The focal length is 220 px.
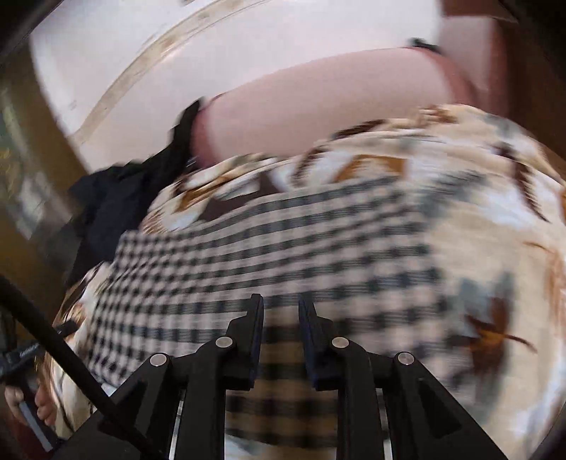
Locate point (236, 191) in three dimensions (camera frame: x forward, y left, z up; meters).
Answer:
(0.426, 0.086, 0.105)

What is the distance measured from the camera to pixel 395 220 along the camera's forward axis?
8.00 inches

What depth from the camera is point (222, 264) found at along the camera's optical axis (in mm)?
261

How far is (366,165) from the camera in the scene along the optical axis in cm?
33.5

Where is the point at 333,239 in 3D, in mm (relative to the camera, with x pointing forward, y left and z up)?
(221, -57, 4)

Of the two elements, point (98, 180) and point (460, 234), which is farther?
point (98, 180)

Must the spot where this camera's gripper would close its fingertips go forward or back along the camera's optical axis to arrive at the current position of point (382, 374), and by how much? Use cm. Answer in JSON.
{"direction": "back", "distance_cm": 6.6}

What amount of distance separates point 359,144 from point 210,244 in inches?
13.24

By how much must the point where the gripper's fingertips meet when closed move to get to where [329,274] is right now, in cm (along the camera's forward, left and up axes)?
(5.9, -4.4, 0.8)

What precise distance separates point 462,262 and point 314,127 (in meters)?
0.42

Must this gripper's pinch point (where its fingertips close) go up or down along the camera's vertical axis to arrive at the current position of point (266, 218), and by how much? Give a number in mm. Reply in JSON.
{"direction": "up", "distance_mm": 68}

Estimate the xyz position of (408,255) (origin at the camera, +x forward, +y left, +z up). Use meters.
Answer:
(0.170, -0.116, -0.011)

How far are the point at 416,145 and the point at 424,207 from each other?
0.519 feet

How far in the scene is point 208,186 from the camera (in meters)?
0.50

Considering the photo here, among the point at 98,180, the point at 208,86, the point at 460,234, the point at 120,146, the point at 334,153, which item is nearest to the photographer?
the point at 460,234

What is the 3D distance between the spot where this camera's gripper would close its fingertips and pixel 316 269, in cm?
7.9

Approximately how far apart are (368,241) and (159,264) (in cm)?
29.4

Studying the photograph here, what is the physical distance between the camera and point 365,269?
0.18 meters

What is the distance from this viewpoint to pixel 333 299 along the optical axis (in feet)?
0.56

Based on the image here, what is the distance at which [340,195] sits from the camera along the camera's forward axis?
25.6 centimetres

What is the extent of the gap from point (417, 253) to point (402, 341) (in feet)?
0.27

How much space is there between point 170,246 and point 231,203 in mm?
131

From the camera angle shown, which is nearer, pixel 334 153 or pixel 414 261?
pixel 414 261

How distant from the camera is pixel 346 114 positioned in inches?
16.21

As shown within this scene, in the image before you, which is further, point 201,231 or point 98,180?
point 98,180

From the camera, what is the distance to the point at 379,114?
1.277ft

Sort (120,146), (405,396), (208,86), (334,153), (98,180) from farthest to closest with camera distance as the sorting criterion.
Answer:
(120,146) > (208,86) > (98,180) > (334,153) > (405,396)
